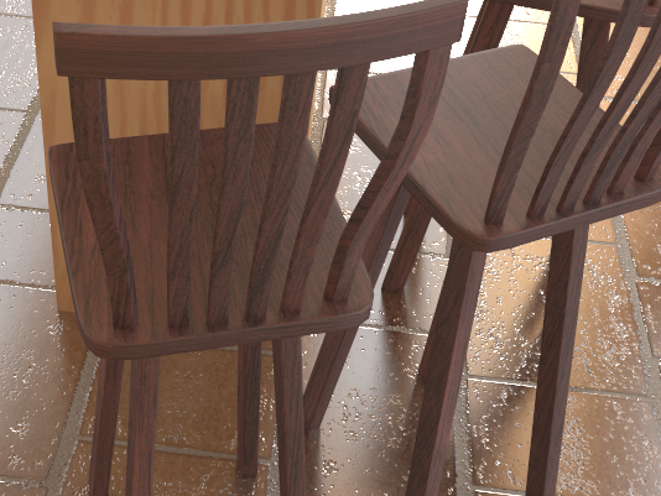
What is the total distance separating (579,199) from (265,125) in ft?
1.58

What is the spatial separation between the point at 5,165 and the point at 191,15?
1120mm

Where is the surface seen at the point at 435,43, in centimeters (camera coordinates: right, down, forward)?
(10, -20, 110)

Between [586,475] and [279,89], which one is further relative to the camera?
[586,475]

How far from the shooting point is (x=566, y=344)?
1931mm

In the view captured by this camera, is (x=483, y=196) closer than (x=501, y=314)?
Yes

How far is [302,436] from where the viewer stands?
5.39 feet

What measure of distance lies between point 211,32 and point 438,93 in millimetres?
275

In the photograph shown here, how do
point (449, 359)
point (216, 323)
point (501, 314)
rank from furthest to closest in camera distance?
point (501, 314), point (449, 359), point (216, 323)

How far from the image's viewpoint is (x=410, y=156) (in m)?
1.22

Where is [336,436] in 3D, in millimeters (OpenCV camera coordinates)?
(10, 396, 2342)

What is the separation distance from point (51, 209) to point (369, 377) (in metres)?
0.79

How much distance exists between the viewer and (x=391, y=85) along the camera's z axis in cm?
181

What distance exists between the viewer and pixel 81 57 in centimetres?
99

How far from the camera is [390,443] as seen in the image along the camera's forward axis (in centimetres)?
234

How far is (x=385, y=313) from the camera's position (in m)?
2.63

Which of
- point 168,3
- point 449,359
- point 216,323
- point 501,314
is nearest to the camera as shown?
point 216,323

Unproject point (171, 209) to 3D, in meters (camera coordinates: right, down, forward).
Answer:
(-0.17, -0.04, 1.17)

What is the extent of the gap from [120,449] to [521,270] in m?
1.12

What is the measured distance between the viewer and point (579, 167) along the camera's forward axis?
1.53 metres

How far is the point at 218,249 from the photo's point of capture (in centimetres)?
124

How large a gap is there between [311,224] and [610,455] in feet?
4.45

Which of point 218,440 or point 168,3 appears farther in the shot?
point 218,440
